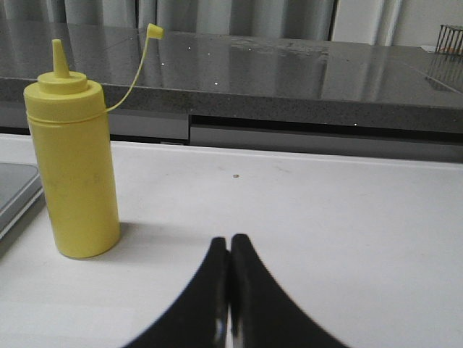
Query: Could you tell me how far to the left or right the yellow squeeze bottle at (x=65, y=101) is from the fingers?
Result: 13.2 centimetres to the left to line up with the yellow squeeze bottle at (x=65, y=101).
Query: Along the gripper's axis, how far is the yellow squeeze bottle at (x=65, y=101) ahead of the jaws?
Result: Around 18.1 centimetres forward.
